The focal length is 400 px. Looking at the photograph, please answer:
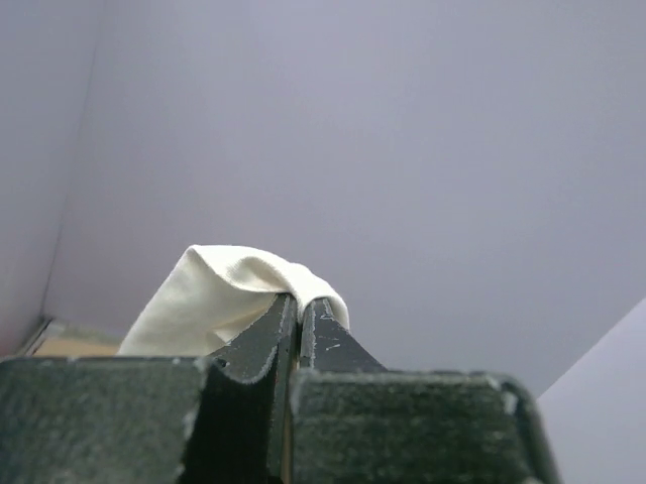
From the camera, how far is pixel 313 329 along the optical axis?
0.10 metres

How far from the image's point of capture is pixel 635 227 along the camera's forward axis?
803mm

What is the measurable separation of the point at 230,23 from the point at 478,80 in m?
0.41

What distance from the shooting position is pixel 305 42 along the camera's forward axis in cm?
61.2

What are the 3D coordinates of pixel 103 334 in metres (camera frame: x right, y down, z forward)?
(-0.474, 0.195, 0.852)

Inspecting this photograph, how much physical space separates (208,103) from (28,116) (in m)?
0.25

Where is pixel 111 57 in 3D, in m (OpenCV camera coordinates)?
(-0.327, -0.291, 0.609)

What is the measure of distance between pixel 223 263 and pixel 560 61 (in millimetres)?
724

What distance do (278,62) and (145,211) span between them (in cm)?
36.0

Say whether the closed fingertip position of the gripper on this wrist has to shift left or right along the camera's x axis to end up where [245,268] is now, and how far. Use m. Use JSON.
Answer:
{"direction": "left", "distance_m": 0.022}

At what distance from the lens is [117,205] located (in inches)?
28.47

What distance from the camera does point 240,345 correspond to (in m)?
0.09

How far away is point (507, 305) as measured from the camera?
882mm

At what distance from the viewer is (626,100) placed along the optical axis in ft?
2.22

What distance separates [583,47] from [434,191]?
32.4 centimetres

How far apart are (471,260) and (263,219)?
0.43 m

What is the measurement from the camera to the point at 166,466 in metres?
0.03

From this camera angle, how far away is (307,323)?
0.339 ft

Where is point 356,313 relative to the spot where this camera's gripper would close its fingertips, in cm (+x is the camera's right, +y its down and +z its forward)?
(8.3, 13.3, 72.1)

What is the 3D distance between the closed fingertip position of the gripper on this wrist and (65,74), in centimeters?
58.2

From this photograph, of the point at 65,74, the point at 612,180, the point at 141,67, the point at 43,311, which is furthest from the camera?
the point at 43,311

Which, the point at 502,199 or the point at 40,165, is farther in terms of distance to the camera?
the point at 502,199

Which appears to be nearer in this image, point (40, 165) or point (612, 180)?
point (40, 165)

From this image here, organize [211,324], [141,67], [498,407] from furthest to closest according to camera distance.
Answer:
[141,67] > [211,324] > [498,407]

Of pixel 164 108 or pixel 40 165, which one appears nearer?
pixel 40 165

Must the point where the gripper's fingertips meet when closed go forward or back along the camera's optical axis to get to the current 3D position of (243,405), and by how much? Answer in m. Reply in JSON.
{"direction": "back", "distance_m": 0.102}

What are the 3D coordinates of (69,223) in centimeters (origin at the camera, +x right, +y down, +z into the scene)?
(-47.4, -4.0, 73.4)
